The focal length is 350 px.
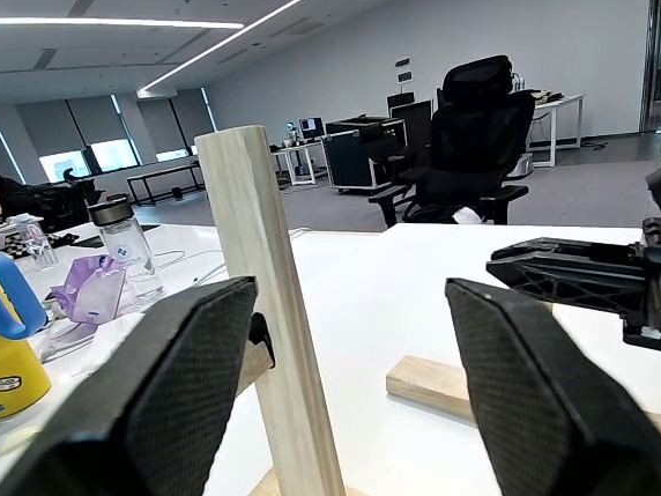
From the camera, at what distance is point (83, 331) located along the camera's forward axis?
0.585m

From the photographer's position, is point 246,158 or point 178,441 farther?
point 246,158

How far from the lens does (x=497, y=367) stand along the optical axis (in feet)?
0.220

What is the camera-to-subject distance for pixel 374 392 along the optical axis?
12.22 inches

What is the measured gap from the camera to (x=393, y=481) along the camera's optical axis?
229 mm

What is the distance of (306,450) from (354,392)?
0.460ft

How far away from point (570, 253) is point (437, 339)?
0.618ft

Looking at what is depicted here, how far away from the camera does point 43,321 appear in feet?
1.321

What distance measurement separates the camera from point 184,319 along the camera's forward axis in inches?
2.68

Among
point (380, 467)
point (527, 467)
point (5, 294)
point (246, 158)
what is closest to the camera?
point (527, 467)

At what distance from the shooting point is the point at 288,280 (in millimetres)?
175

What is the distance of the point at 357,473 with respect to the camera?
0.791 ft

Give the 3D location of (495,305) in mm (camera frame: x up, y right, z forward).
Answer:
(-12, 34, 70)

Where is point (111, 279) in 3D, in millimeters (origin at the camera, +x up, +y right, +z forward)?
(-51, -353, 584)

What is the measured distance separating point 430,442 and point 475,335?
217 mm

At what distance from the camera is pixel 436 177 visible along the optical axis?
1605mm

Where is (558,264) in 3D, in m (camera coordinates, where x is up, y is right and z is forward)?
(-0.009, 0.130, 0.194)

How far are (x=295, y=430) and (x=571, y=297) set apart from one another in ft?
0.556

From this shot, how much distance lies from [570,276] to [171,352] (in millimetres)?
205

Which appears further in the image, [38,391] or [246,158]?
[38,391]

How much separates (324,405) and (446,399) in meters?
0.127

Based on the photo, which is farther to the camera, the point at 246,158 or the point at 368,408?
the point at 368,408

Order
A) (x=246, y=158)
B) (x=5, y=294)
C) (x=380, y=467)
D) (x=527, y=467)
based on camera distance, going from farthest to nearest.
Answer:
(x=5, y=294)
(x=380, y=467)
(x=246, y=158)
(x=527, y=467)
